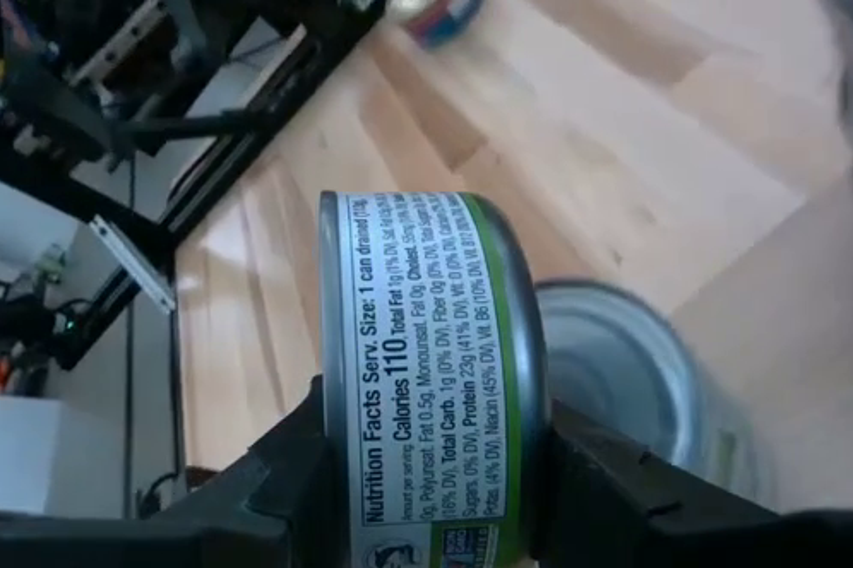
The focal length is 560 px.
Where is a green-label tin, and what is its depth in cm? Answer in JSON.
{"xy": [423, 402], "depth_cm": 8.0}
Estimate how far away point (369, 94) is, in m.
0.567
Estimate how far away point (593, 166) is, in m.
0.346
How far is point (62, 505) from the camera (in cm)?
248.6
